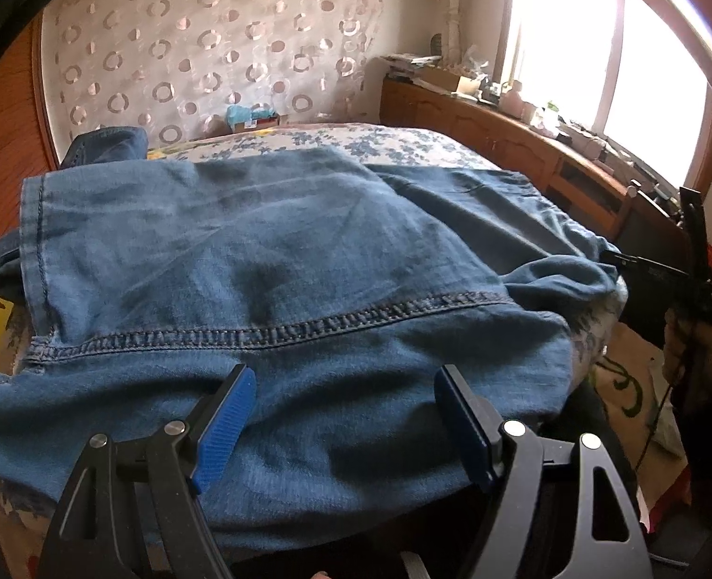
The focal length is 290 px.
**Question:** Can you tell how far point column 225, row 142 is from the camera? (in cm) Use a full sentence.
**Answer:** From where the picture was taken, point column 225, row 142 is about 36.9 centimetres away.

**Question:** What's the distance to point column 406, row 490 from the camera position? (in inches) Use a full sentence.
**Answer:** Along the camera's viewing axis, point column 406, row 490 is 3.6 inches out.

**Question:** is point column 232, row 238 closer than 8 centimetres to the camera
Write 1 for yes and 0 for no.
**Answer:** 0

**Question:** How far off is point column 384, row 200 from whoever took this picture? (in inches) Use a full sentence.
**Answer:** The distance from the camera to point column 384, row 200 is 7.8 inches.

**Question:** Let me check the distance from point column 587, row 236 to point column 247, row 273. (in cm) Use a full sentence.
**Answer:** The real-world distance between point column 587, row 236 and point column 247, row 273 is approximately 37.8 centimetres.

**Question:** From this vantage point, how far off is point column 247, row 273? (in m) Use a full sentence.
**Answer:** From the lens, point column 247, row 273 is about 0.145 metres away.

